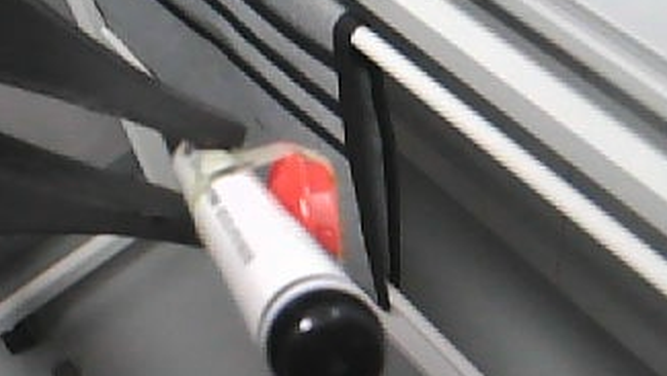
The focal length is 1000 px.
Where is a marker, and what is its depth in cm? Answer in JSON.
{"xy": [312, 323], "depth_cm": 12.0}
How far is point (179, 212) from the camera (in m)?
0.203
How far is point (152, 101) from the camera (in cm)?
19.8
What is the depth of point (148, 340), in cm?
126.5
